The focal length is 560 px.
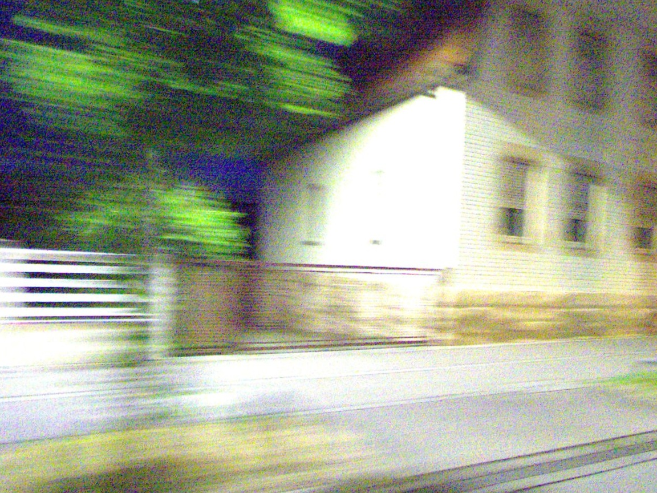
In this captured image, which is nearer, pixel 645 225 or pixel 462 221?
pixel 462 221

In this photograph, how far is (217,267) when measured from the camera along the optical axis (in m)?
8.51

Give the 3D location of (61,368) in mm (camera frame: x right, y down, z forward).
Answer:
(-3231, 1445, 7264)

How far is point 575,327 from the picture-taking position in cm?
1128

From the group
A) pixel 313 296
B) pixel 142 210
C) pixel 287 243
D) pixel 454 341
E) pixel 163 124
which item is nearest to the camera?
pixel 163 124

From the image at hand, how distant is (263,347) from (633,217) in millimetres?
9066

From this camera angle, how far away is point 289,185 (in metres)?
17.4

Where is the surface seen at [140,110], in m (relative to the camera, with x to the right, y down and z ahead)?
(-1.19, -0.83, 3.85)

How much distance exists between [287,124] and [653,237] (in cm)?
1173

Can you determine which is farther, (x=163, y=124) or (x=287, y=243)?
(x=287, y=243)

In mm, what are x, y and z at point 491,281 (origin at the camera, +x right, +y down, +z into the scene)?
(3118, 625, 10419)

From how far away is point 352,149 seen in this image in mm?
13570

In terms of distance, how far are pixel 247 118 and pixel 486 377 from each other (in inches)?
185

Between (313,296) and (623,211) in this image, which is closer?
(623,211)

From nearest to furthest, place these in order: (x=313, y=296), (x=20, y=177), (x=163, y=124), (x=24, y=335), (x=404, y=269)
(x=163, y=124)
(x=24, y=335)
(x=404, y=269)
(x=313, y=296)
(x=20, y=177)

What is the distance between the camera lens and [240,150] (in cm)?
450

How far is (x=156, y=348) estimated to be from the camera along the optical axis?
388cm

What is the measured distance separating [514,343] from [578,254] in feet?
9.64

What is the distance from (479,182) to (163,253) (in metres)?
7.43

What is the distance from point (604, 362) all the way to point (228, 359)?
563cm

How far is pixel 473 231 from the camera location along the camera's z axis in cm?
1027

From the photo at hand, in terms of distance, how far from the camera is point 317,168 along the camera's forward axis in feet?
50.3

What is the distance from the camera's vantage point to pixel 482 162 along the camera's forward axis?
10370mm
